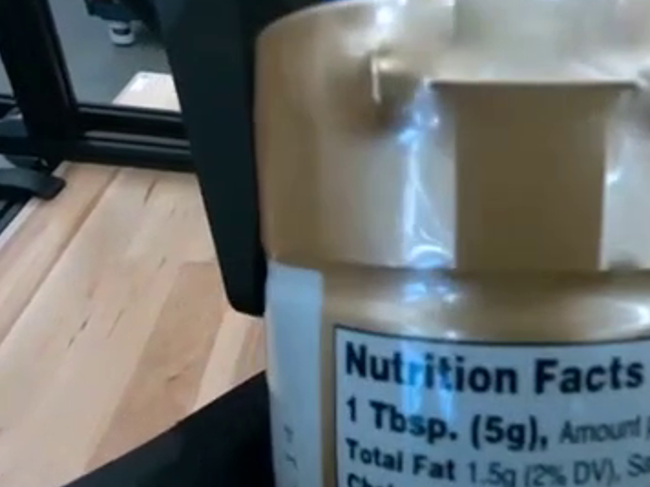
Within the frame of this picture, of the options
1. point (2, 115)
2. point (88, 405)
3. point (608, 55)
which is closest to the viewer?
point (608, 55)

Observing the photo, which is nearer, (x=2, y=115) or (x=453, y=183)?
(x=453, y=183)

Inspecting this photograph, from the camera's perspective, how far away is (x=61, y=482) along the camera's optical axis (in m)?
0.34

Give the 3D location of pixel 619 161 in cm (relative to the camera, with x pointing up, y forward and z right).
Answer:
(0.7, 4.8, 2.6)

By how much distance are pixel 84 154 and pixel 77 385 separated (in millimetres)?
258

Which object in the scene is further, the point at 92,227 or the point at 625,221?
the point at 92,227

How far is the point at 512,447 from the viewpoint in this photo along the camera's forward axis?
0.168ft

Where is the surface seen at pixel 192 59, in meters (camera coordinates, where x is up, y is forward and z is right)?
(0.023, 0.081, -0.016)

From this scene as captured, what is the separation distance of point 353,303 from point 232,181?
0.095 feet

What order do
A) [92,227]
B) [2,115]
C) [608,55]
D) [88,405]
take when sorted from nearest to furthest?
1. [608,55]
2. [88,405]
3. [92,227]
4. [2,115]

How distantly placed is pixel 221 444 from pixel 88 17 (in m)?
2.93

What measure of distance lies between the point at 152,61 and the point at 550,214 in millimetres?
2557

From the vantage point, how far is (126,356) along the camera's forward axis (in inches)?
15.98

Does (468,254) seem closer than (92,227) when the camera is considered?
Yes

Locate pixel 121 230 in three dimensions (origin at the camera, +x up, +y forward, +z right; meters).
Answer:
(0.009, 0.507, -0.159)

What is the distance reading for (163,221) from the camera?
516 millimetres

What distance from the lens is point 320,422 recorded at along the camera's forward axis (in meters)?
0.06

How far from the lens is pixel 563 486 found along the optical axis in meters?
0.05

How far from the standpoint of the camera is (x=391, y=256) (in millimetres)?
55

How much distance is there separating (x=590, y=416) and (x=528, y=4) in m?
0.04

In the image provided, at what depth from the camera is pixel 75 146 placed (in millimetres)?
573

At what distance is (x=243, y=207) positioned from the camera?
0.255 feet
